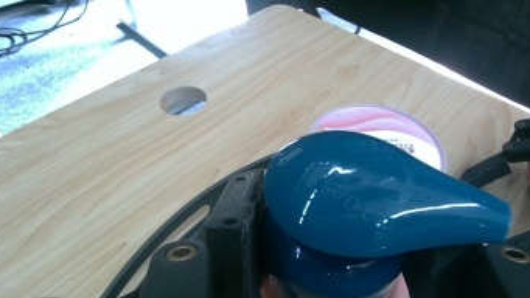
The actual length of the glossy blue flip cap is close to 5.7 cm.
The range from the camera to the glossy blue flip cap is 7.6 cm.
